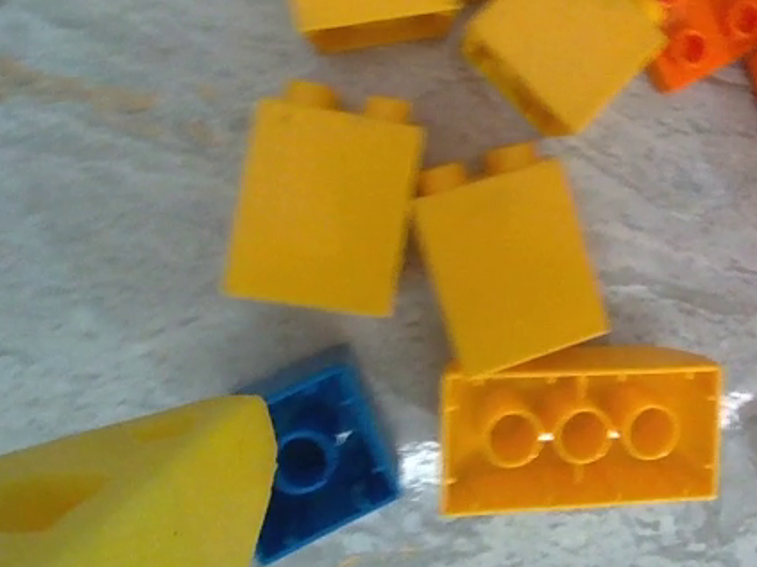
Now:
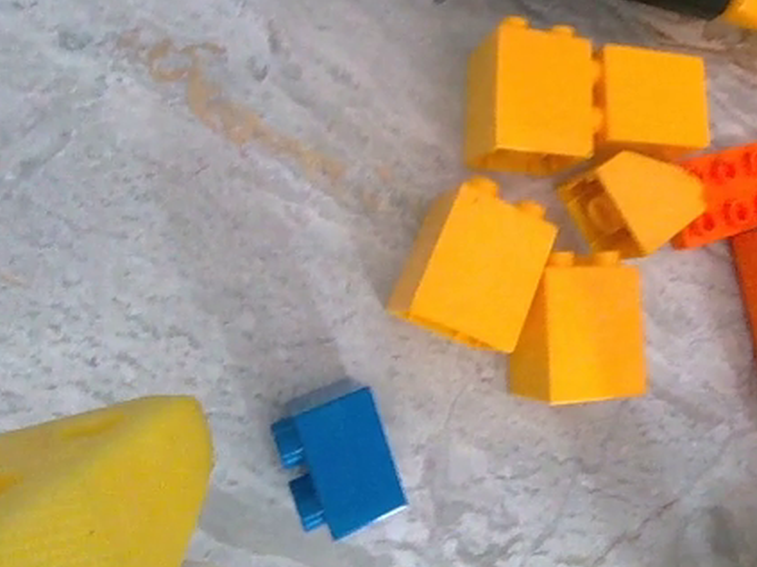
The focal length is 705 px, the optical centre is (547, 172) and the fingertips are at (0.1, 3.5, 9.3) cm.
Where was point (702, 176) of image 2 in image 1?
out of view
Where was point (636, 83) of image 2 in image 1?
out of view
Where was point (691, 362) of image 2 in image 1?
[708, 239]
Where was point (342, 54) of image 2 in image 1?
out of view
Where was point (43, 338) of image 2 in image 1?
out of view
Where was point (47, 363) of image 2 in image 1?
out of view
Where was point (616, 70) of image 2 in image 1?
out of view
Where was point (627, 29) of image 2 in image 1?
out of view
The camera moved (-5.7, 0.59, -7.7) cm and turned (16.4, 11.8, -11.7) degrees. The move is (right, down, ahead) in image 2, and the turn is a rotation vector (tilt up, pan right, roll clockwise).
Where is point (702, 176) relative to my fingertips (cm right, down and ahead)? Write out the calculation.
Match in image 1: out of view, so can't triangulate
Depth ~ 25.2 cm
Right of the camera = (x - centre x) * depth / focal length = (702 - 547) * 25.2 / 705 = 5.5 cm
Down from the camera = (y - centre y) * depth / focal length = (176 - 172) * 25.2 / 705 = 0.1 cm
From the fingertips = (right, down, depth) - fingertips = (5.5, 0.1, 25.2) - (0.1, 3.5, 9.3) = (5.4, -3.4, 15.9) cm
Would closing now pinch that exact spot? no
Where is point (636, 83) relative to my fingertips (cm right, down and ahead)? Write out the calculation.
Match in image 1: out of view, so can't triangulate
Depth ~ 22.7 cm
Right of the camera = (x - centre x) * depth / focal length = (636 - 547) * 22.7 / 705 = 2.9 cm
Down from the camera = (y - centre y) * depth / focal length = (83 - 172) * 22.7 / 705 = -2.9 cm
From the fingertips = (right, down, depth) - fingertips = (2.9, -2.9, 22.7) - (0.1, 3.5, 9.3) = (2.8, -6.4, 13.4) cm
Would closing now pinch that exact spot? no
